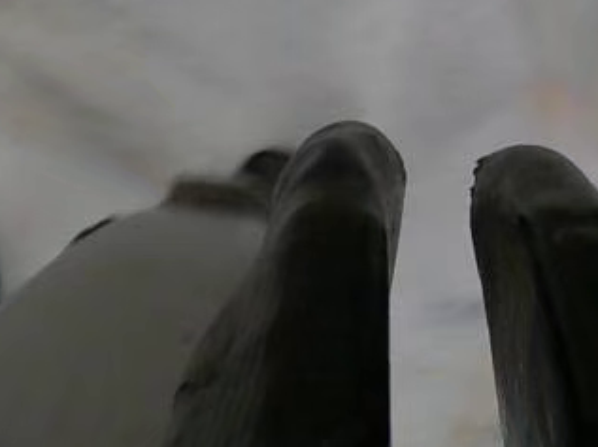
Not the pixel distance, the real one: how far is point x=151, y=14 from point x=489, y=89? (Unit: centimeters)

28.6 centimeters

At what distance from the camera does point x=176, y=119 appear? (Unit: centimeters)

64.1 centimeters

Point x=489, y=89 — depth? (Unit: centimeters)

62.1 centimeters

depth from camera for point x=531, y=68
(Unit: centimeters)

61.5 centimeters

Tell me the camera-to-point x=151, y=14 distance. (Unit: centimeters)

62.3 centimeters

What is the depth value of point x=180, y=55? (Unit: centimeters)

62.9 centimeters

